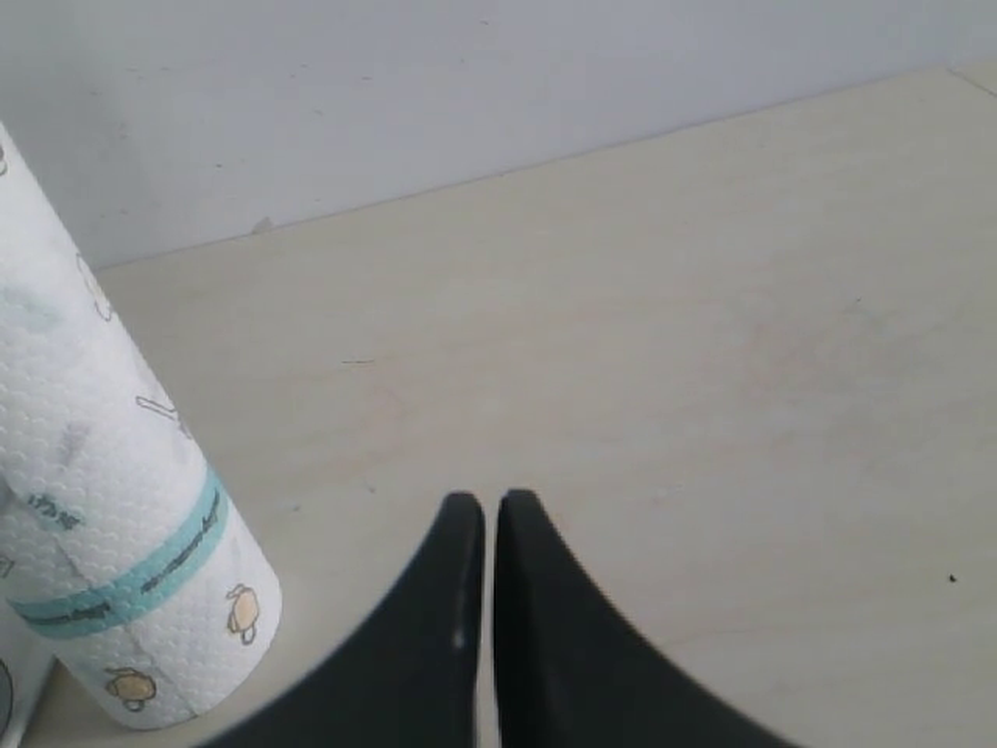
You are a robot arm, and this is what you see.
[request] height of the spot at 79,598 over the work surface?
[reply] 0.078m
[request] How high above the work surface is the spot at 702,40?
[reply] 0.069m
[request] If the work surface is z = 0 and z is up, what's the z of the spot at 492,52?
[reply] 0.102m
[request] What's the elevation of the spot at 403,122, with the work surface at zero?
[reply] 0.065m
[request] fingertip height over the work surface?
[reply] 0.171m
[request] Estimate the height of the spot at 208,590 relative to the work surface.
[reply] 0.049m
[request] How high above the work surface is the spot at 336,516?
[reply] 0.000m
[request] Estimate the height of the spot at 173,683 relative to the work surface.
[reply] 0.022m
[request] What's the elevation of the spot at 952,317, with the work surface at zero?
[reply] 0.000m
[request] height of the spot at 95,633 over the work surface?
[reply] 0.061m
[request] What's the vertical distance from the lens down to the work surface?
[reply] 0.264m
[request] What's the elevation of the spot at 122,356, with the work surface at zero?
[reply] 0.141m
